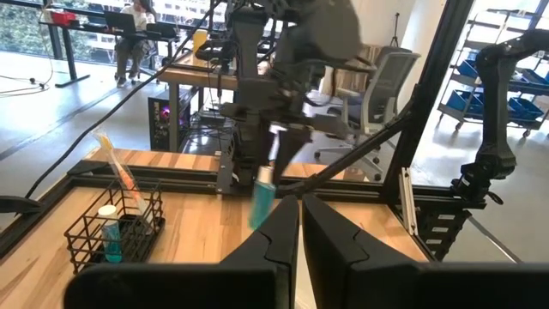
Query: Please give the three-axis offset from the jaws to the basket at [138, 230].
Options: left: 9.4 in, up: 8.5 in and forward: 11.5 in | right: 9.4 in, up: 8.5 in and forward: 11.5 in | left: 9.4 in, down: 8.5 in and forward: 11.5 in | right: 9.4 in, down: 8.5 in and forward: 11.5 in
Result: left: 9.4 in, down: 8.5 in and forward: 11.5 in
